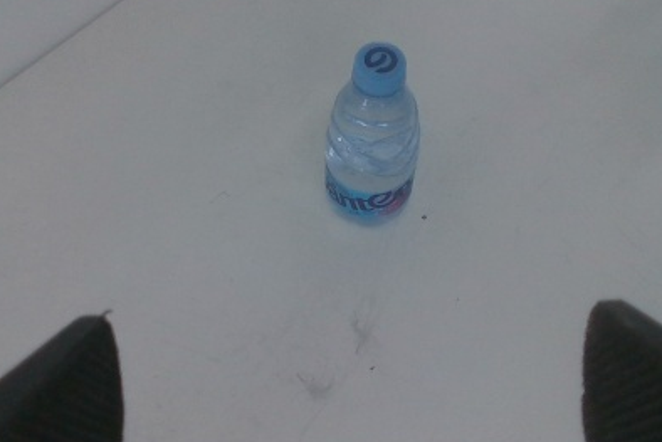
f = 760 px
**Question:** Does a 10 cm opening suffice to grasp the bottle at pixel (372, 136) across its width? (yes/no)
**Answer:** Yes.

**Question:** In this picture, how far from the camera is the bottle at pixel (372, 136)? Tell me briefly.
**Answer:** 47.7 cm.

